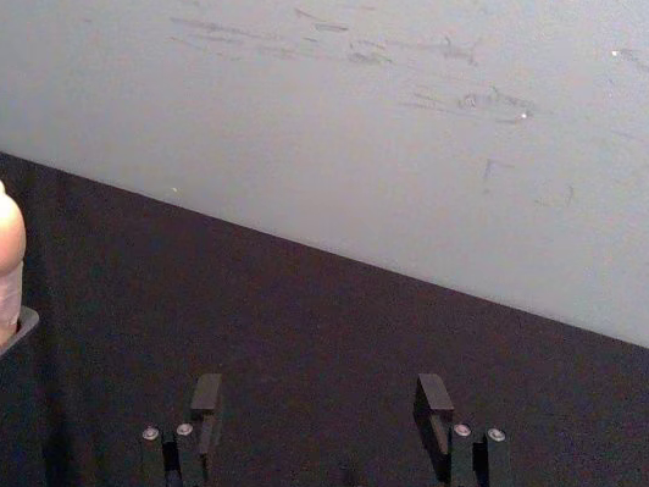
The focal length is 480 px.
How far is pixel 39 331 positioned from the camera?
0.913ft

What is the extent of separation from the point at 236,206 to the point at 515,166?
0.230 metres

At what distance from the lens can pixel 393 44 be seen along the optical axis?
334mm

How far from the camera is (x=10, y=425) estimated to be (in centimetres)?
13.3

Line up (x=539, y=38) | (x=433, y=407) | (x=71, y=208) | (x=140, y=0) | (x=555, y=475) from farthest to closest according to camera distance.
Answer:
(x=71, y=208) → (x=140, y=0) → (x=539, y=38) → (x=555, y=475) → (x=433, y=407)

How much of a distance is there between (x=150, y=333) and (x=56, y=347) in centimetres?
5.4

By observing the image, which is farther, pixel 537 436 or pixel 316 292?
pixel 316 292

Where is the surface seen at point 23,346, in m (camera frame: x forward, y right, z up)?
(0.127, -0.083, -0.028)

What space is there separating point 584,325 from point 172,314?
335 mm

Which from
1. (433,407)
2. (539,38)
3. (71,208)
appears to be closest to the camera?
(433,407)

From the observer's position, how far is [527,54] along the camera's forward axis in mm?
322

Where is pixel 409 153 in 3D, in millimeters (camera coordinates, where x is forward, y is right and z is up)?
(370, 64, 69)

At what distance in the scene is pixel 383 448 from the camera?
0.269 metres

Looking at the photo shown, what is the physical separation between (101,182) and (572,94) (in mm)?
392

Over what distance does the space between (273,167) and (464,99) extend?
0.156 meters

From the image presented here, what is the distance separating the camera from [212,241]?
1.289 ft

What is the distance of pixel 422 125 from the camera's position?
0.358 m

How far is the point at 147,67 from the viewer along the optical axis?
14.90 inches

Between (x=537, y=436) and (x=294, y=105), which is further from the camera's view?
(x=294, y=105)

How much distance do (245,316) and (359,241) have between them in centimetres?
13.2

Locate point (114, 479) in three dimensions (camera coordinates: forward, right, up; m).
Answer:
(0.221, -0.099, -0.111)

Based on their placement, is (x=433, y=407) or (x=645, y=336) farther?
(x=645, y=336)

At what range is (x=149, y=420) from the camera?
0.818 ft
